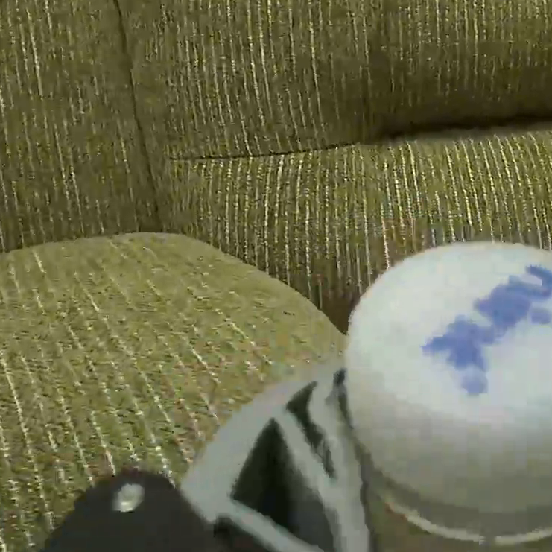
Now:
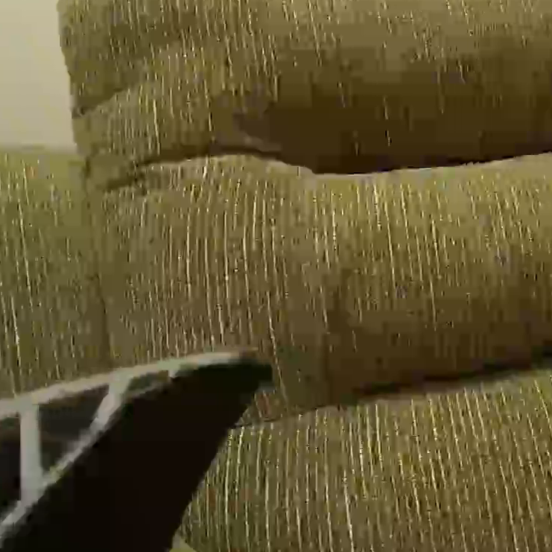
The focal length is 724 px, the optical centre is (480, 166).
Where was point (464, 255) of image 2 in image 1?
[509, 3]
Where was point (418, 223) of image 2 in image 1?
out of view
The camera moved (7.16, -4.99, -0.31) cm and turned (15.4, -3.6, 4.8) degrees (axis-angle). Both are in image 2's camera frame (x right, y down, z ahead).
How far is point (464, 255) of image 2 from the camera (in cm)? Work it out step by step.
Match in image 1: (509, 3)
Lens distortion: small
With the camera's turn undone = (509, 3) rotated by (-15.4, 3.6, -4.8) degrees = (548, 196)
Shift in x = 548 - 464 = 84 px
Pixels from centre = 548 - 480 = 68 px
Depth = (focal length · move right - pixels from centre · move ahead) / shift = (724 · 7.16 - 68 · (-0.31)) / 84 = (5183.84 - (-21.08)) / 84 = 5204.92 / 84 = 62.0 cm
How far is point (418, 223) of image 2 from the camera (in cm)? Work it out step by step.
Match in image 1: out of view, so can't triangulate
Depth ≈ 62.2 cm
